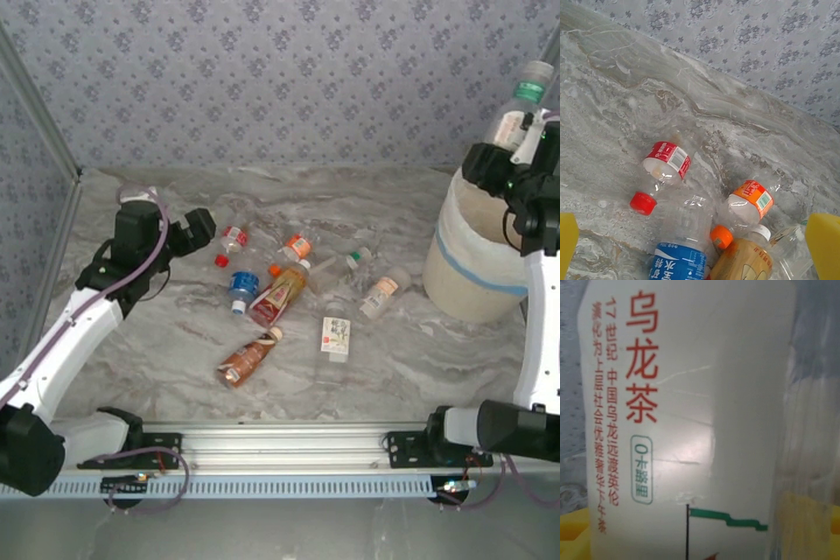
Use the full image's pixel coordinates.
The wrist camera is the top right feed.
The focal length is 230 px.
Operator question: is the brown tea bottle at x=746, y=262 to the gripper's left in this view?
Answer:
No
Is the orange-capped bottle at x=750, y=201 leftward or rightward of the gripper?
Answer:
Right
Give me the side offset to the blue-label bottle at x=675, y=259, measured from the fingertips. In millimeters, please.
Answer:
Left: 16 millimeters
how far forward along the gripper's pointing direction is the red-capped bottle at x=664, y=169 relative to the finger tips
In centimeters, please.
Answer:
18.5 centimeters
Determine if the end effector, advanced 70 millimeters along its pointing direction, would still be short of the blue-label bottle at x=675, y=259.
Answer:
Yes
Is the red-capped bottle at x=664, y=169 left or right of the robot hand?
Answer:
Left
